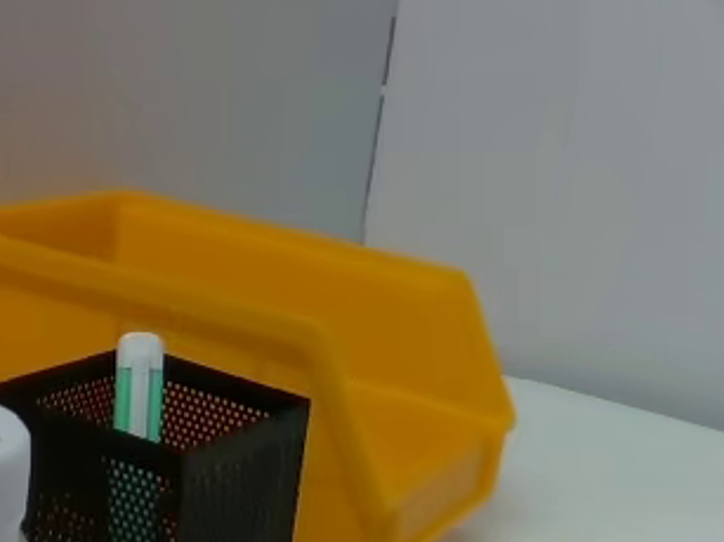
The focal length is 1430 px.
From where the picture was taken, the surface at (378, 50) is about 93.5 centimeters away.
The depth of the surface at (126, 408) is 45.4 centimeters.
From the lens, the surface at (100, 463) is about 40.4 centimeters away.
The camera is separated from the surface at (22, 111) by 61.8 centimeters.
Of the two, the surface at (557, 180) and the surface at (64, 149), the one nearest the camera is the surface at (64, 149).
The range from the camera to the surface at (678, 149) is 89.0 centimeters.
